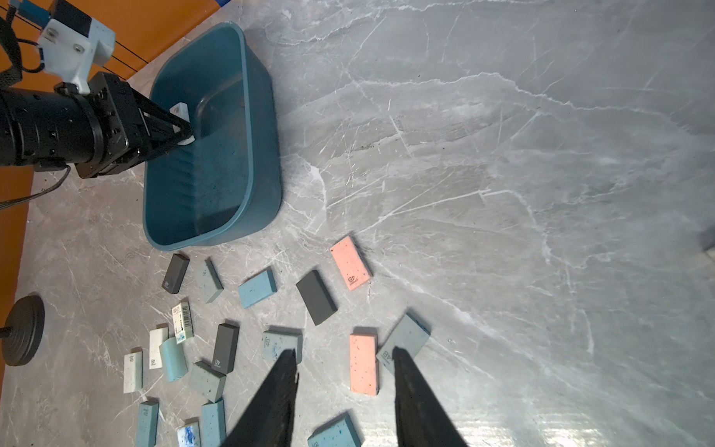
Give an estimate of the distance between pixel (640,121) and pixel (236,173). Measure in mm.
About 392 mm apart.
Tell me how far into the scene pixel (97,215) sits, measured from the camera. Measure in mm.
447 mm from the camera.
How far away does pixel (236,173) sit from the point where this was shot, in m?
Estimated at 0.335 m.
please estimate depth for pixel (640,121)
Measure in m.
Pixel (640,121) sits about 0.203 m away.
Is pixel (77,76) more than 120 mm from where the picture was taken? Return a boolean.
True
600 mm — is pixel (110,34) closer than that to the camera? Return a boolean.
True
